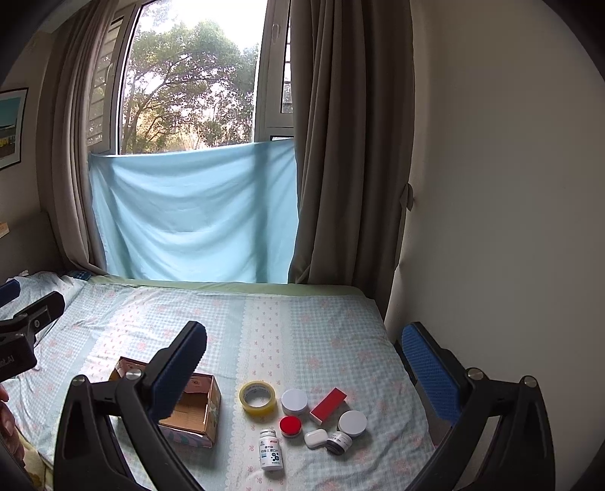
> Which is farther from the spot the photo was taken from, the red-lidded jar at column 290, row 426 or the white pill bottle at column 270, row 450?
the red-lidded jar
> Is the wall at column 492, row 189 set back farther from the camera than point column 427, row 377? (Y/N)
Y
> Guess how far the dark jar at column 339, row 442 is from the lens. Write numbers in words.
thirty-eight centimetres
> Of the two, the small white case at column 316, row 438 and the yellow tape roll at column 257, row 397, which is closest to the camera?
the small white case
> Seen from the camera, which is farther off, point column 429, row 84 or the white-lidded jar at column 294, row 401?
point column 429, row 84
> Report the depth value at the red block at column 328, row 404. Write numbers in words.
forty-eight centimetres
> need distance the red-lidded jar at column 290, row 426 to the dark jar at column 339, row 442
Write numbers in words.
twelve centimetres
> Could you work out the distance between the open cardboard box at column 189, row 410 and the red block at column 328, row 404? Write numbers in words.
thirty-six centimetres
